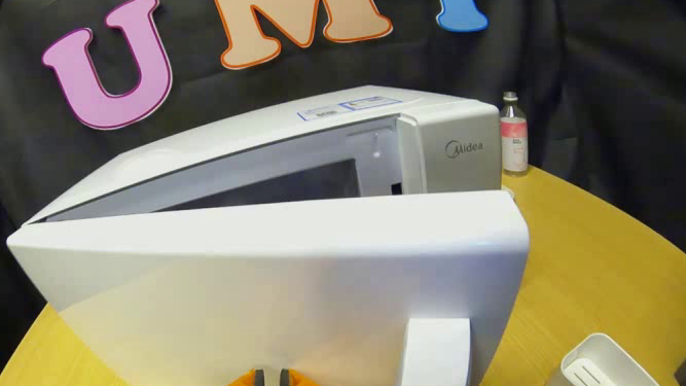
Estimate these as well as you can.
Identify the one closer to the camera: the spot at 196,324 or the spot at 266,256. The spot at 266,256, it seems.
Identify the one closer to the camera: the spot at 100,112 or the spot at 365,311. The spot at 365,311, it seems.
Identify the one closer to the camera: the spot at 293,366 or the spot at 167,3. The spot at 293,366, it seems.
